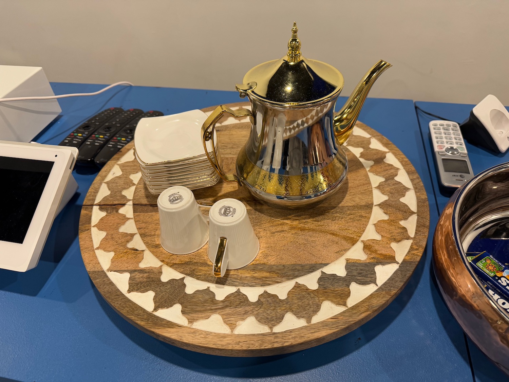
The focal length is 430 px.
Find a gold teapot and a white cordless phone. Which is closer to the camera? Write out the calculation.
Gold teapot: pixel (293, 129), depth ≈ 50.0 cm
White cordless phone: pixel (450, 153), depth ≈ 71.2 cm
Comparison: 50.0 < 71.2
Closer: gold teapot
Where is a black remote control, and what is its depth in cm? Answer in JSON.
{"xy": [121, 139], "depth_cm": 78.1}
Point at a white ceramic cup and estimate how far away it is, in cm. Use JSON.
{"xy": [230, 236], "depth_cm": 49.0}
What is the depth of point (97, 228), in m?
0.587
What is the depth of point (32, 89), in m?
0.815
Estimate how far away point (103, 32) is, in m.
1.037
